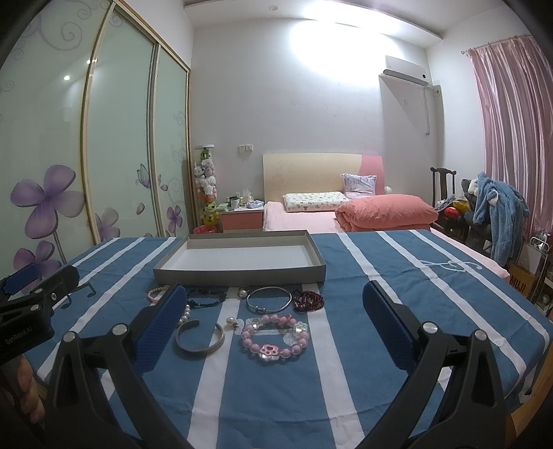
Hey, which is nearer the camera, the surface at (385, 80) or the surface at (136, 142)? The surface at (136, 142)
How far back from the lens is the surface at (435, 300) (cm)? 26.8 cm
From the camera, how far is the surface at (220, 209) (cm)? 222.6 cm
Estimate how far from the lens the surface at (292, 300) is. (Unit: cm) 32.2 cm
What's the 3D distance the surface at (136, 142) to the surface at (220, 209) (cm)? 116.1 cm
